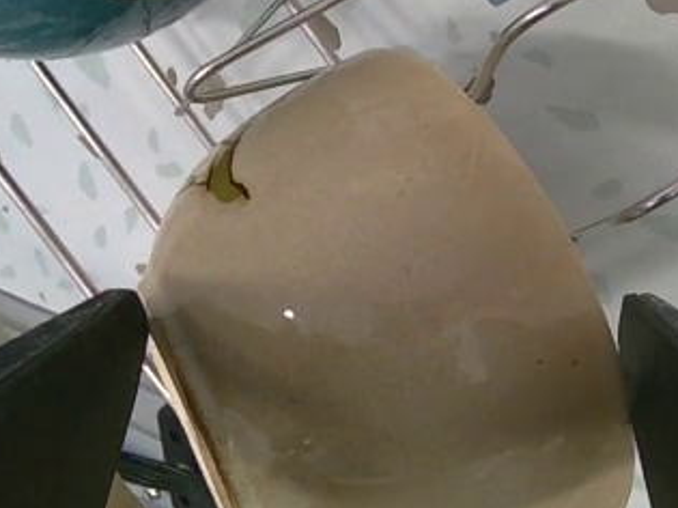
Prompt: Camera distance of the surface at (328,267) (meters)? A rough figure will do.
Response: Approx. 0.13 m

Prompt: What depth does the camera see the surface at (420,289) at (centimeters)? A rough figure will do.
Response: Approx. 13 cm

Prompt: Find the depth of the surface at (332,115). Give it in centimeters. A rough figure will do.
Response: Approx. 14 cm

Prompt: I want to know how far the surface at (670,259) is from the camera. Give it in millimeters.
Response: Approx. 221 mm

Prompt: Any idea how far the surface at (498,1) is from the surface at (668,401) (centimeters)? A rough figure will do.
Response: Approx. 13 cm

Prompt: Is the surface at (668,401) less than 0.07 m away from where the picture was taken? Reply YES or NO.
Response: NO

